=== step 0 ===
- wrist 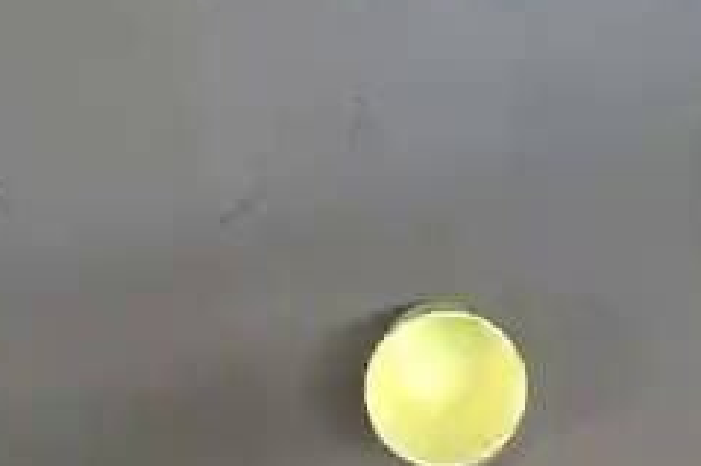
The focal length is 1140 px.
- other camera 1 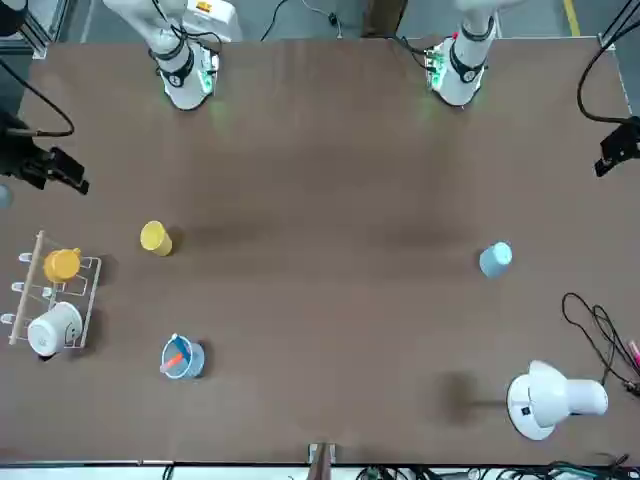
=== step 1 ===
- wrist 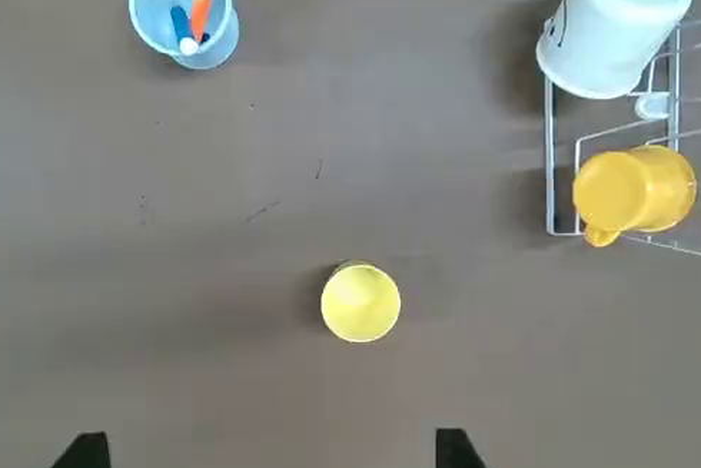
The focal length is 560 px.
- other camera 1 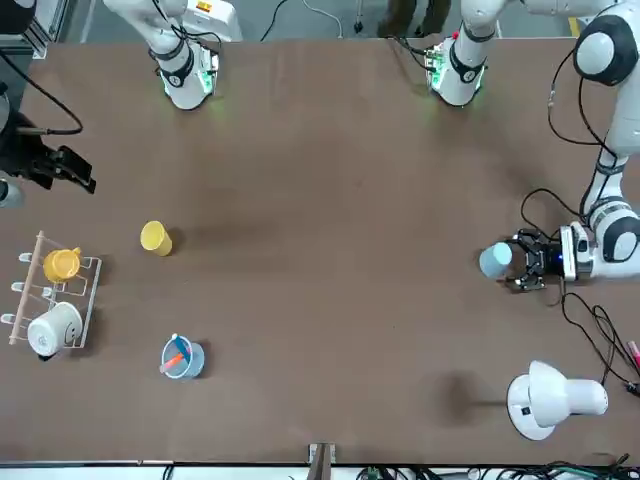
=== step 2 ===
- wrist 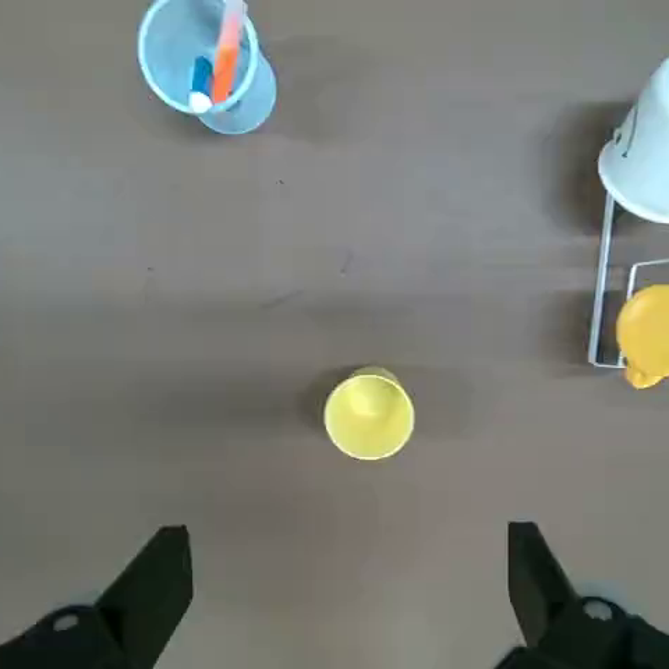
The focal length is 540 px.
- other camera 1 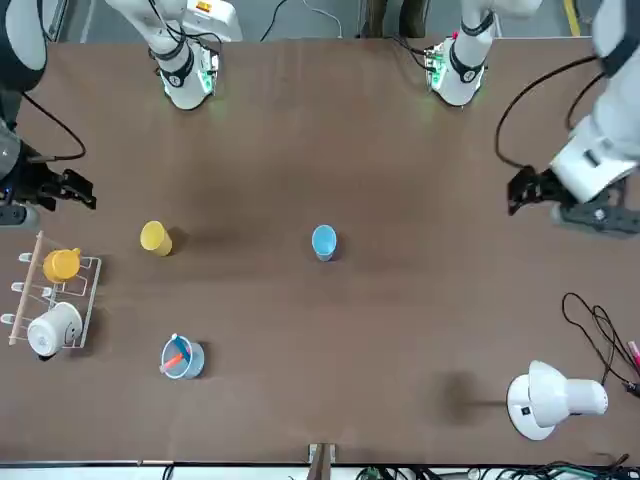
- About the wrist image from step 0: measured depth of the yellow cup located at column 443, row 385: 54.3 cm
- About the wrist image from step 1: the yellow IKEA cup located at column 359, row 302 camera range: 54.3 cm
